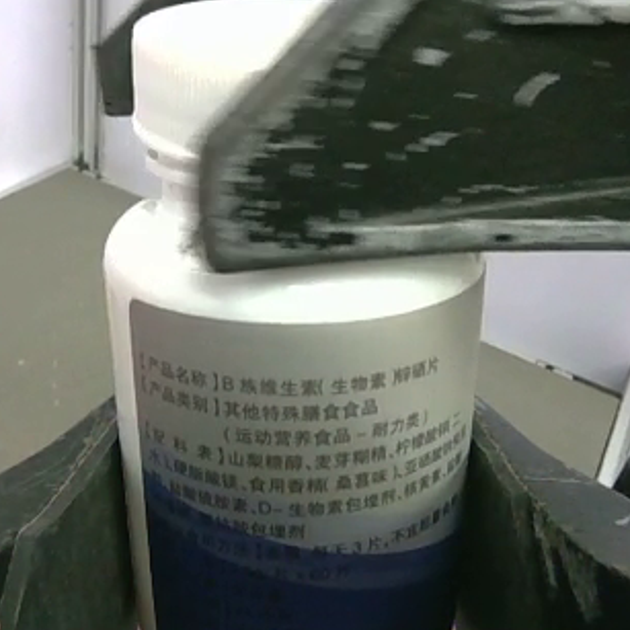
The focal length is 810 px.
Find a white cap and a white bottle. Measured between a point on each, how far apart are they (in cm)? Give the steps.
White cap: at (195, 52), depth ≈ 8.2 cm
White bottle: at (296, 401), depth ≈ 8.8 cm
Difference across the image ≈ 3.8 cm
Depth difference = 8.8 - 8.2 = 0.6 cm
Straight-line distance = √(difference across the image² + depth difference²) = √(3.8² + 0.6²) = 3.8 cm
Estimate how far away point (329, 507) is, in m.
0.09
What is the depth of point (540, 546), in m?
0.09
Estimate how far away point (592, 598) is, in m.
0.07
